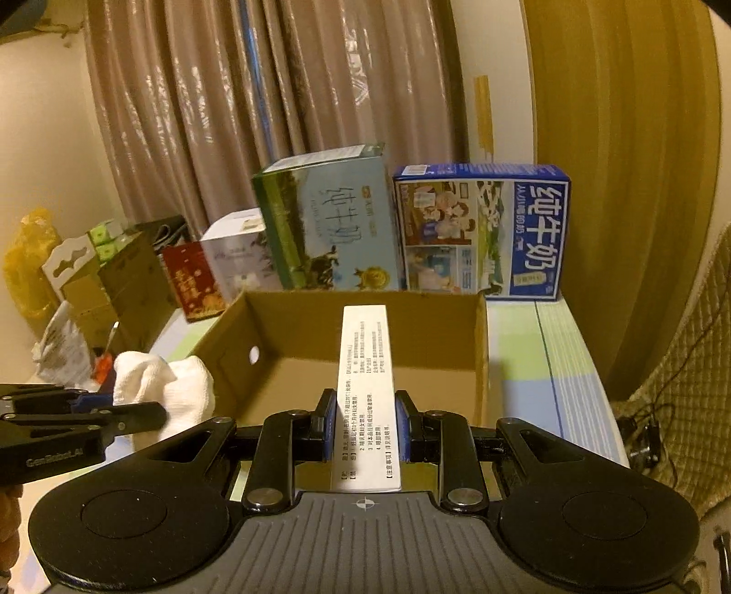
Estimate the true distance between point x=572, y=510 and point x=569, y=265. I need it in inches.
roughly 27.1in
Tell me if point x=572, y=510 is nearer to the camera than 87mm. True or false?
True
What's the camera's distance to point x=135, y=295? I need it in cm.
It's 111.9cm away.
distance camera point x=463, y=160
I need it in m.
The camera is 1.279m from point x=463, y=160.
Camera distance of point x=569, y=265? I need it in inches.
Somewhere near 23.8in.
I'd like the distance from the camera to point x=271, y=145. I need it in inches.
Roughly 50.3in.
